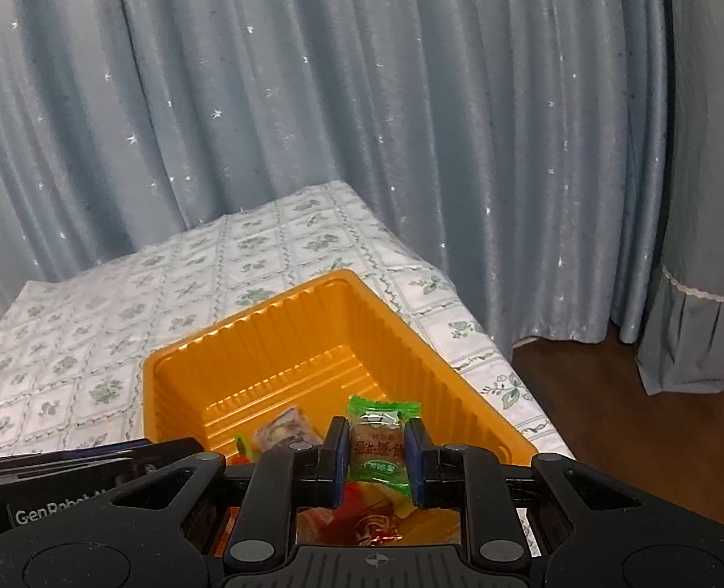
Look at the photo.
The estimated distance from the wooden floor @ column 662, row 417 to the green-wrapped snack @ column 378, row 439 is 132.2 cm.
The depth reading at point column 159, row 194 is 78.0 cm.
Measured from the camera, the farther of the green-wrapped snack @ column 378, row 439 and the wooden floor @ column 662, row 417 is the wooden floor.
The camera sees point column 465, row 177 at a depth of 93.5 cm.
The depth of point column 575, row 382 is 123.3 cm.
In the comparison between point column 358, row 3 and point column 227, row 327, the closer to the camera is point column 227, row 327.
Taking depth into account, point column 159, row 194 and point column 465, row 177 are 66.6 cm apart.
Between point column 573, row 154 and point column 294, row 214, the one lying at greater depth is point column 573, row 154.
